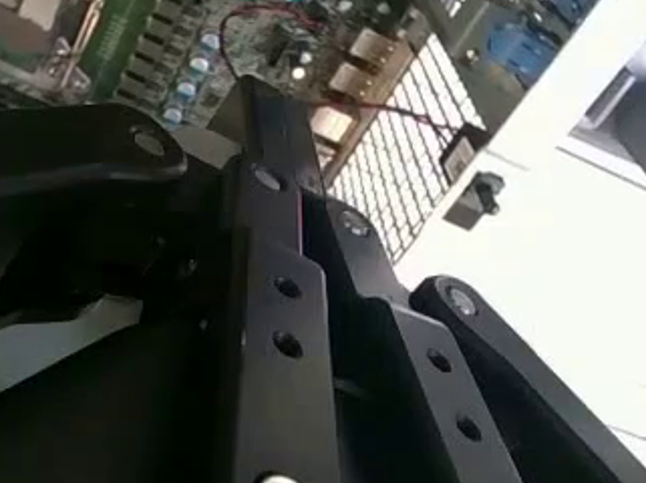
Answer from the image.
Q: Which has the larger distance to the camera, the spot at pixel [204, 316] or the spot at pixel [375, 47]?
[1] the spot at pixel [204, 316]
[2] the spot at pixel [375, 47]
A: 2
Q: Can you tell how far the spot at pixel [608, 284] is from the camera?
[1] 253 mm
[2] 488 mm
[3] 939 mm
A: 2
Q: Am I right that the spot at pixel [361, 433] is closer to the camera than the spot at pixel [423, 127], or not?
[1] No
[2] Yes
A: 2
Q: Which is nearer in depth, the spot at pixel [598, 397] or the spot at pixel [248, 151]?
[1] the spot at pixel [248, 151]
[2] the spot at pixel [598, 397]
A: 1
